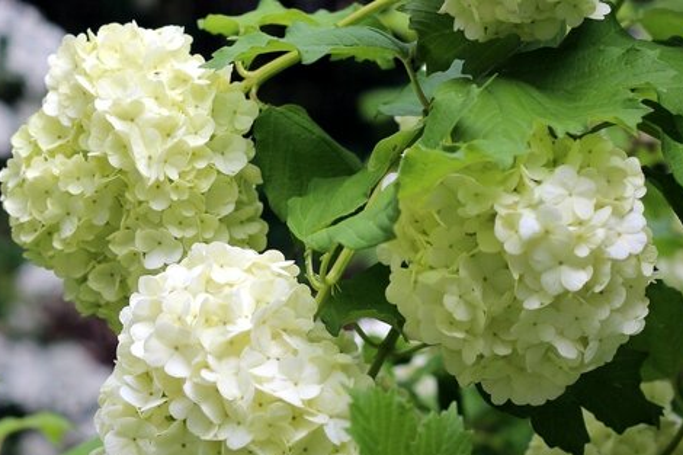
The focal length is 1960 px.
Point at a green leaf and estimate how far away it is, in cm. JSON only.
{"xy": [345, 44], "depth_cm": 49.3}
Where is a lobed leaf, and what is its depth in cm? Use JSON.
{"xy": [297, 154], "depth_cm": 51.6}
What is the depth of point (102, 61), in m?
0.51
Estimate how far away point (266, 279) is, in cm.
46.7
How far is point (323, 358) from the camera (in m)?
0.46
